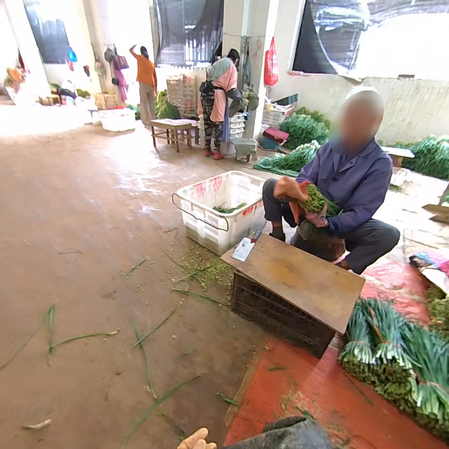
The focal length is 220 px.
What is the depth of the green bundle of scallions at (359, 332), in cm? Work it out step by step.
Edge pixels: (358, 300), (350, 359)
Physical size ≈ 27.8 cm
Size in the image = √((358 − 350)² + (359 − 300)²) = 60 px
Distance from the camera = focal length × physical size ÷ size in the image = 220 × 27.8 ÷ 60 = 101.9 cm
